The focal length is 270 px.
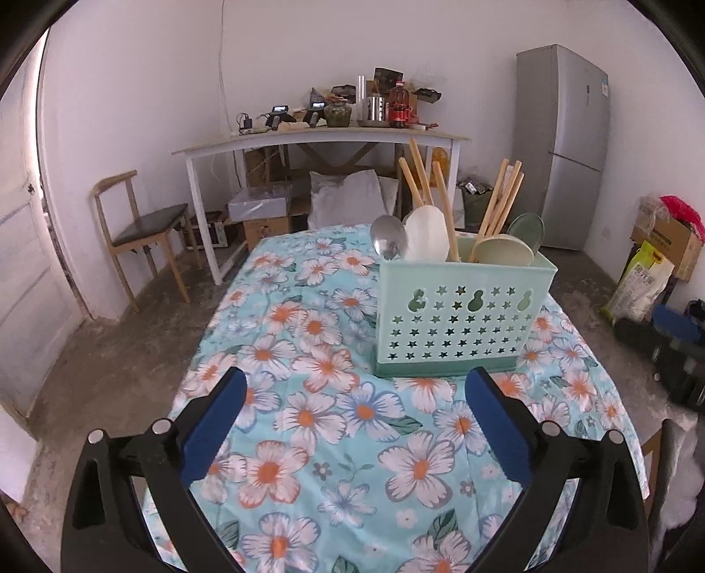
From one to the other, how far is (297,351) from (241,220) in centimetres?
109.9

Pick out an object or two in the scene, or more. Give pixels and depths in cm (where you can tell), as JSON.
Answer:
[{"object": "mint-green perforated utensil holder", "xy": [458, 318], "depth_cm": 24.3}, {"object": "floral tablecloth", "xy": [353, 419], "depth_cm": 23.9}, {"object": "metal spoon", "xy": [388, 236], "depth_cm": 27.9}, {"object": "white spoon", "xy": [425, 234], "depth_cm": 24.8}, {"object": "grey fridge", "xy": [569, 146]}, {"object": "white work table", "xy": [317, 135], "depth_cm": 85.2}]

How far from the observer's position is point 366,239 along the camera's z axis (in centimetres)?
50.3

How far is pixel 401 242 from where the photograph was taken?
276mm

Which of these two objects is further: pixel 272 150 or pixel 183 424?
pixel 272 150

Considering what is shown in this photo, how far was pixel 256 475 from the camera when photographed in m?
0.188

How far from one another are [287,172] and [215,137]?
0.769 meters

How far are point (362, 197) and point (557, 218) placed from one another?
1459 mm

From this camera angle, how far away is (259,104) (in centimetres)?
173.0

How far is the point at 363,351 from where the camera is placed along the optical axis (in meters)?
0.315

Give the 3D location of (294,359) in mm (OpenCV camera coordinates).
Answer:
(-64, 69, 289)

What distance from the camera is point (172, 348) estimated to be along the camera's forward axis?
93.3 centimetres

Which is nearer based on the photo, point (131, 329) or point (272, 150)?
point (131, 329)

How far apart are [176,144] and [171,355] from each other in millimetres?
1432

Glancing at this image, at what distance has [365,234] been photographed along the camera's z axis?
1.700 feet

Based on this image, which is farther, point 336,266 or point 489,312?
point 336,266

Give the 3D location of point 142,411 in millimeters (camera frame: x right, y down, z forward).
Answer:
(-753, 408, 684)

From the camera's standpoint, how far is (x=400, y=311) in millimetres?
240
